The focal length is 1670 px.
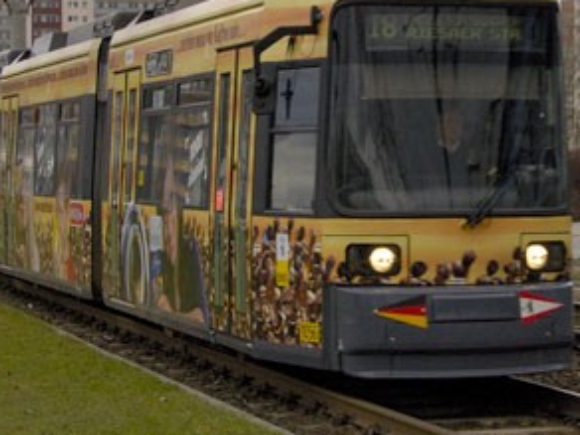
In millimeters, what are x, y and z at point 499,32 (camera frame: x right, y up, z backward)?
(1528, 1352, -12128)

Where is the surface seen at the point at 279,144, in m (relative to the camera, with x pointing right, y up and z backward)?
(-0.08, 0.55, -12.54)

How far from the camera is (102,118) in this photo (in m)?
18.1

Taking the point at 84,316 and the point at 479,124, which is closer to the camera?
the point at 479,124

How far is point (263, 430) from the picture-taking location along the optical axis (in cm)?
1122

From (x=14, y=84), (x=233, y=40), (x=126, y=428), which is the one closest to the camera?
(x=126, y=428)

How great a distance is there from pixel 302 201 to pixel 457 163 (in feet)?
3.77

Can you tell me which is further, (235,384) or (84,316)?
(84,316)

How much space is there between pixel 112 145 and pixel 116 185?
20.4 inches

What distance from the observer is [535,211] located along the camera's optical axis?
39.5 feet

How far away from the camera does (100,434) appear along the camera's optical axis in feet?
36.7

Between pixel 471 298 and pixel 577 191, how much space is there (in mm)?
41013

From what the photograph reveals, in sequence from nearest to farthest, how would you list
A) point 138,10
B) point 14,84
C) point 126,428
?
point 126,428 → point 138,10 → point 14,84

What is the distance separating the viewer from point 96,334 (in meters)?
19.2

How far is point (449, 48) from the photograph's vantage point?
39.5 ft

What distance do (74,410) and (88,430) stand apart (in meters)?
0.92

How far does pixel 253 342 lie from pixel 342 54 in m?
2.43

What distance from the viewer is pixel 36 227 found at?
21.6 meters

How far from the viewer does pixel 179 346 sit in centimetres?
1710

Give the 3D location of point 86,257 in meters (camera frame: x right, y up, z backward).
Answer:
(-2.21, -0.43, -18.77)

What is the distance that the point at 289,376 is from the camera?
14166mm

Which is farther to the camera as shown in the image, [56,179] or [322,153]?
[56,179]

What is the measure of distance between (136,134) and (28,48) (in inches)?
316
